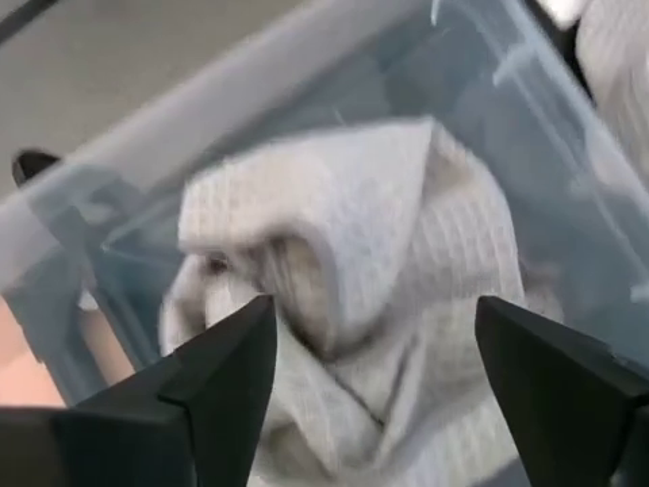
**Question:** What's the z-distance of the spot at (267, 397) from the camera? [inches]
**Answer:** 3.8

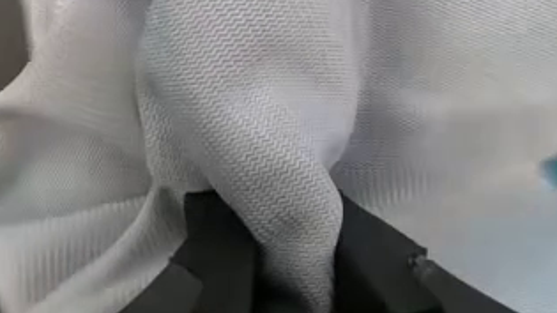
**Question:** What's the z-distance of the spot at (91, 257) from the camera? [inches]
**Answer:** 4.3

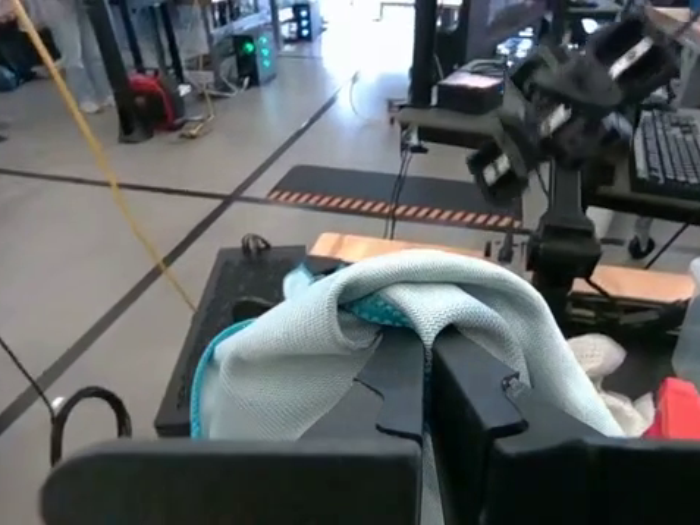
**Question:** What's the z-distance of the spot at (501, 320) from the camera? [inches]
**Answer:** 3.9

